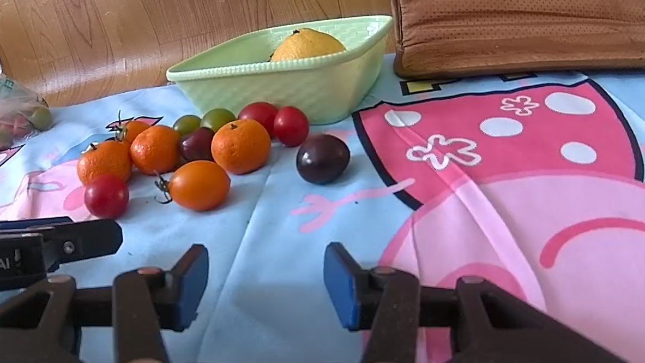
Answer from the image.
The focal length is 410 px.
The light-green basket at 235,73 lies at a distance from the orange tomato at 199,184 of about 102 millimetres.
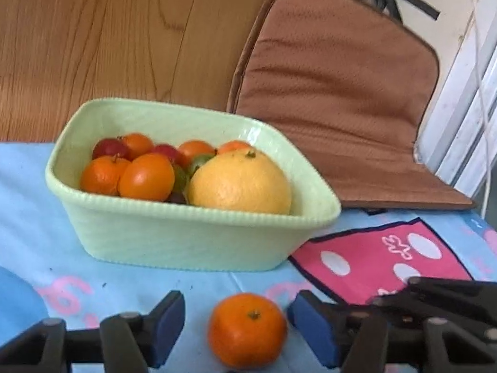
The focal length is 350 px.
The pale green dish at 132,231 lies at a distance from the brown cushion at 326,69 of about 359 millimetres.
